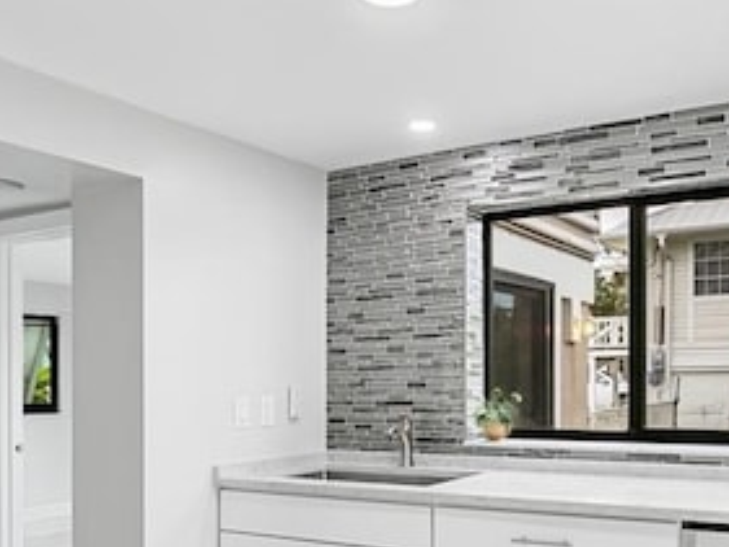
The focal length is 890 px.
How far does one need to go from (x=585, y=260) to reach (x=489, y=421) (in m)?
0.78

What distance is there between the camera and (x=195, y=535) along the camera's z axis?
330 centimetres

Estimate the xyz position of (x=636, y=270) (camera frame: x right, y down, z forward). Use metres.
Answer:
(1.07, -0.01, 3.41)

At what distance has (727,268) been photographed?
3.27 metres

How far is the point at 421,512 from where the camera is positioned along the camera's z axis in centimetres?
284

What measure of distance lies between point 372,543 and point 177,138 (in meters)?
1.62

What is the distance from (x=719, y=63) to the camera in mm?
2681

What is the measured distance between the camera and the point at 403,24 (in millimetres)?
2497

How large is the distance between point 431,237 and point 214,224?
895mm

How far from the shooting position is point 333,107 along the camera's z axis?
3.20 m

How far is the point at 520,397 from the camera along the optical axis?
147 inches

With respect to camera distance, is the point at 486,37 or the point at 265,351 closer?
the point at 486,37

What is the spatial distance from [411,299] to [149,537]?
1428mm

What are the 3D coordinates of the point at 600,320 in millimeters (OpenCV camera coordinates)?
(972, 192, 3554)

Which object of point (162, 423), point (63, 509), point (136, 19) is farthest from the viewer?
point (63, 509)

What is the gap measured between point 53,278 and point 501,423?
5.60 metres

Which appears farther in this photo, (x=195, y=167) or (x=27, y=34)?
(x=195, y=167)

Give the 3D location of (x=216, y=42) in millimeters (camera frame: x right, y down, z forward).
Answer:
(-404, -641, 2672)

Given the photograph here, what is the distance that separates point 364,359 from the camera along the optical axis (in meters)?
3.91

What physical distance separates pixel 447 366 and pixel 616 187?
3.29 ft

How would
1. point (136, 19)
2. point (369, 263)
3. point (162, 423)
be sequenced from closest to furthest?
point (136, 19) → point (162, 423) → point (369, 263)

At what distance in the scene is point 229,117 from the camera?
336 centimetres

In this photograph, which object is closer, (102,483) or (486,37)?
(486,37)
